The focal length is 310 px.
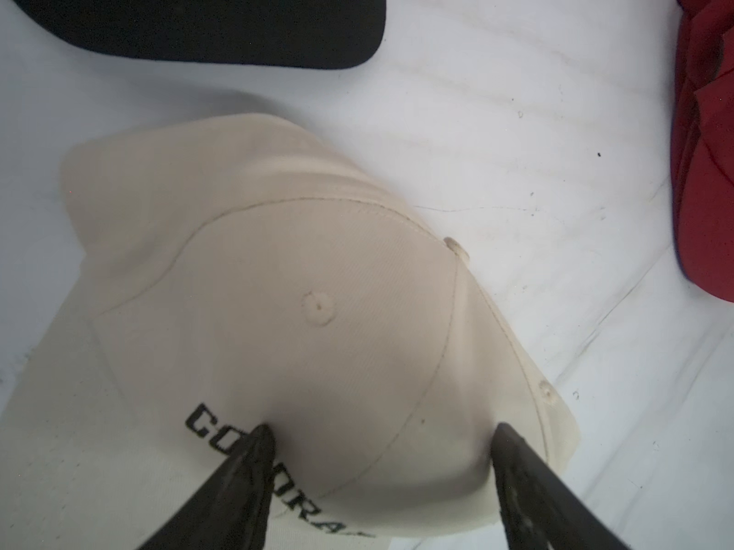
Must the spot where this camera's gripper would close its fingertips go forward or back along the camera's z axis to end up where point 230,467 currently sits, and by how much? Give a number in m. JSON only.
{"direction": "back", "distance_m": 0.019}

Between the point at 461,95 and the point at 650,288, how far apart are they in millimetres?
235

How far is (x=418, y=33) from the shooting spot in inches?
6.96

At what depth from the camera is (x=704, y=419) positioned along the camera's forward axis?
0.292m

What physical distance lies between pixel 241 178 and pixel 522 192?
0.587ft

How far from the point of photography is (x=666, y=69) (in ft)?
0.871

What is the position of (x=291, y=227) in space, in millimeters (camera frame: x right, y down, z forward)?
(-24, -15, 103)

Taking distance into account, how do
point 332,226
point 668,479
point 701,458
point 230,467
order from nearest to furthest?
point 230,467
point 332,226
point 668,479
point 701,458

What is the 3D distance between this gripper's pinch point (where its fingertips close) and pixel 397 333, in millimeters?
31

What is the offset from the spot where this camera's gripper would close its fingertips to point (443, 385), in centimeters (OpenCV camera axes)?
(1.8, -1.7, -0.2)

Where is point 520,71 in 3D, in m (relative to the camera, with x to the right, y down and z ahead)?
(0.106, -0.131, 0.203)

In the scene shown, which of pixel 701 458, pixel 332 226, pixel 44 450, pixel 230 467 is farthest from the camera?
pixel 701 458

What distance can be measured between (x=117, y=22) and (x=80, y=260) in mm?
84

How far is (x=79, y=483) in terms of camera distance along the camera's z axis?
129 millimetres

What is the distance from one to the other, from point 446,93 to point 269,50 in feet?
0.346

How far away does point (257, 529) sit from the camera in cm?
8.5

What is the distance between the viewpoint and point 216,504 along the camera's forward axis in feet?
0.224

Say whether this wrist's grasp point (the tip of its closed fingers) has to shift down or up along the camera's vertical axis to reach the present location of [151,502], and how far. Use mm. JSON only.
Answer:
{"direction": "down", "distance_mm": 40}

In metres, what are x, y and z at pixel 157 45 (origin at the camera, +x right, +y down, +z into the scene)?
(-0.077, -0.079, 0.117)

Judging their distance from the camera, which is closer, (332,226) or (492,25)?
(332,226)

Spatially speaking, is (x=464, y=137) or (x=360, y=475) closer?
(x=360, y=475)

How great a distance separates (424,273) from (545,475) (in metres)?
0.060

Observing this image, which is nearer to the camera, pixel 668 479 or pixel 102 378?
pixel 102 378

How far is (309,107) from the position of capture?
15.6 cm

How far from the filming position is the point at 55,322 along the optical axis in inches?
4.94

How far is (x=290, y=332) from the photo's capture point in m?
0.099

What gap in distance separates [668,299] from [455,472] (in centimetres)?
31.1
